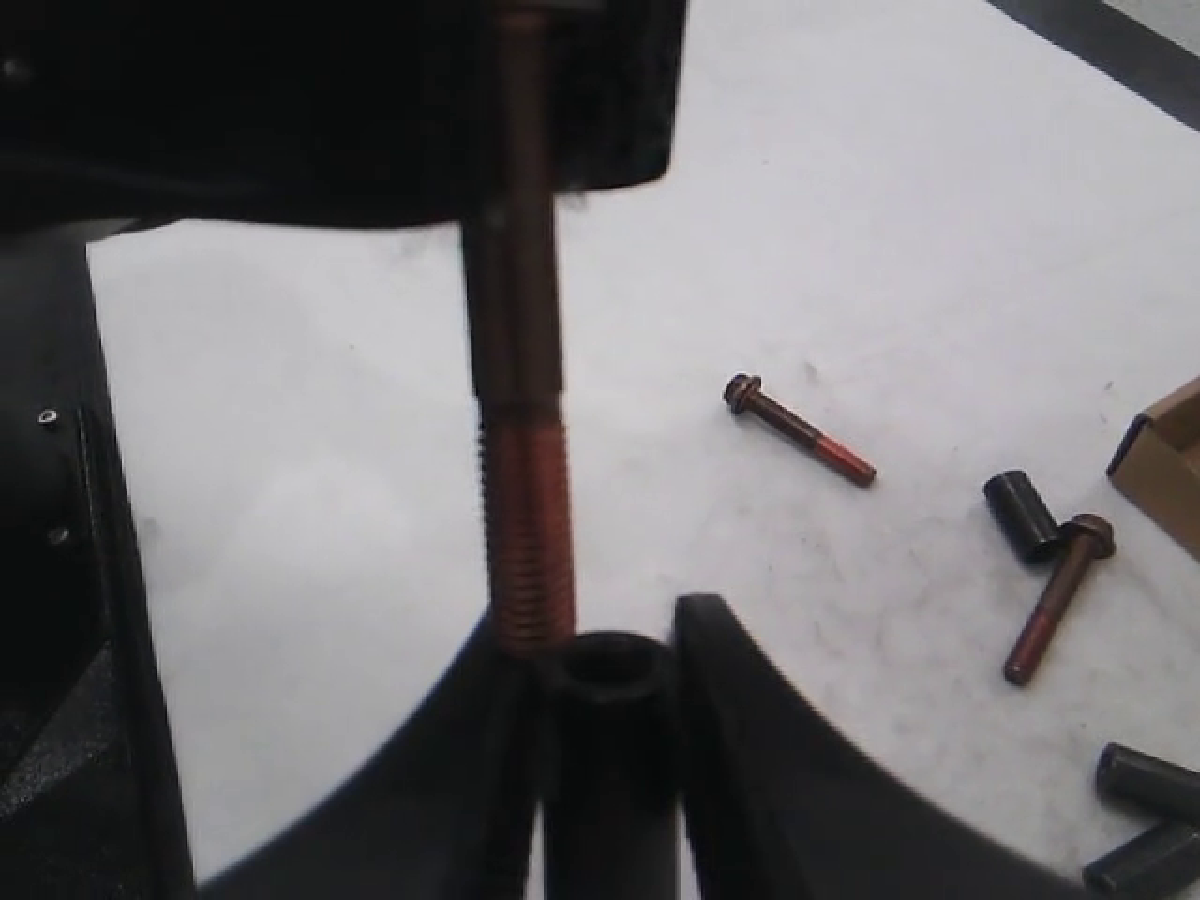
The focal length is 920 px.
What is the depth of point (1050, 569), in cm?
36.2
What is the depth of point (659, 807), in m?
0.112
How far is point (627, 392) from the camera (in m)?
0.435
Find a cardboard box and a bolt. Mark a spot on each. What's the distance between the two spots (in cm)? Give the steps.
Cardboard box: pixel (1155, 464), depth ≈ 35.7 cm
Bolt: pixel (1090, 533), depth ≈ 35.5 cm
Offset across the image ≈ 3.7 cm
Depth offset = 35.7 − 35.5 = 0.2 cm
Distance = √(offset across the image² + depth offset²) = √(3.7² + 0.2²) = 3.7 cm
